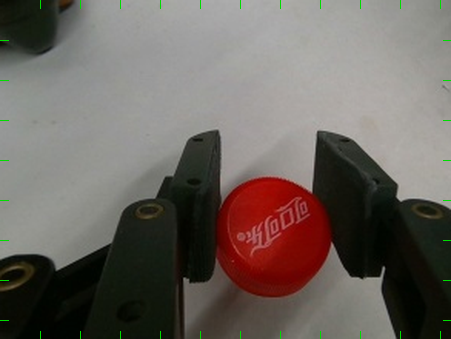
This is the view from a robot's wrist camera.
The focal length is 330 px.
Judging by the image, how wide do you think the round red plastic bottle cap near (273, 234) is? 30 mm
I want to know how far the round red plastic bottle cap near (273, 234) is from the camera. 86 mm
